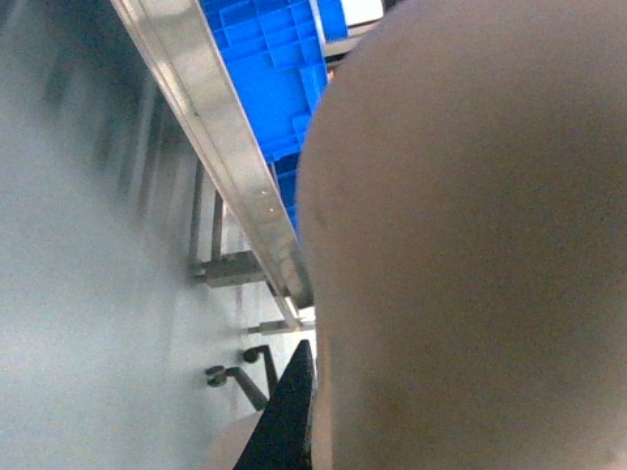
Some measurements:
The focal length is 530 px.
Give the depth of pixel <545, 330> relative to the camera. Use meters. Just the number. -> 0.053
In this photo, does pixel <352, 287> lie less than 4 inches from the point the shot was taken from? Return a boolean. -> true
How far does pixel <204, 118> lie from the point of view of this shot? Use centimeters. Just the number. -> 78.1
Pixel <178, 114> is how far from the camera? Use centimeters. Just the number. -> 75.4
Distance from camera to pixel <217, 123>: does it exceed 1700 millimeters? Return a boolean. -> false
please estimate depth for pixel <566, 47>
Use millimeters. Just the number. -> 50
